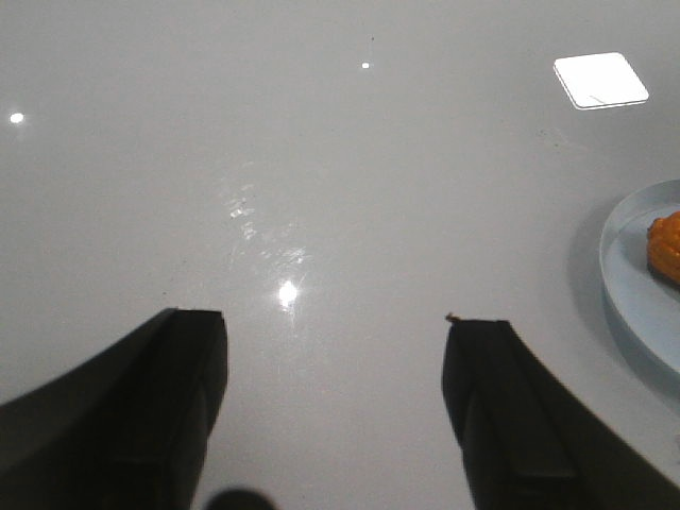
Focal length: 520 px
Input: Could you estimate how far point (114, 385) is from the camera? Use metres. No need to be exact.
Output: 0.08 metres
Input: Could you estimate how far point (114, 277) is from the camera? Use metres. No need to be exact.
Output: 0.40 metres
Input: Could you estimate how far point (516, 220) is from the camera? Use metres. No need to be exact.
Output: 0.42 metres
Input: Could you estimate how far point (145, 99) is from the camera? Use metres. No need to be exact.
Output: 0.53 metres
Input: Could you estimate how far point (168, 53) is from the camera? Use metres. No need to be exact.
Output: 0.57 metres
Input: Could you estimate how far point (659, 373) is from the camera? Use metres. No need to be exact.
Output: 0.34 metres
